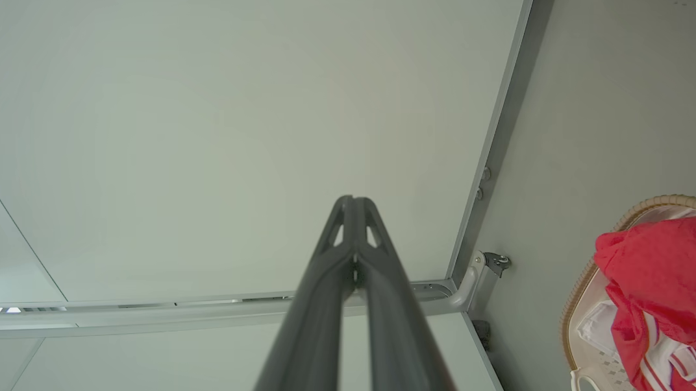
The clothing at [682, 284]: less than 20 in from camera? yes
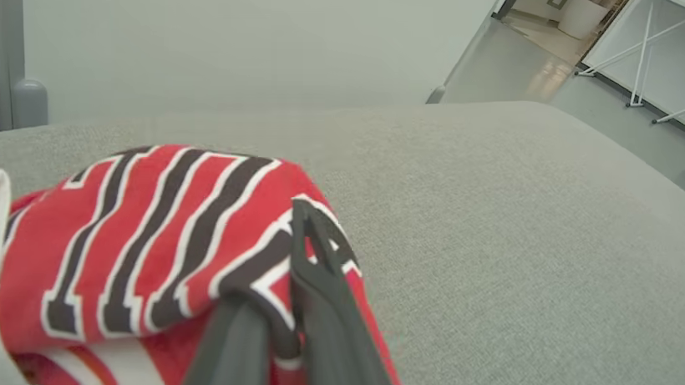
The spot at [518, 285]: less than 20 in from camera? yes
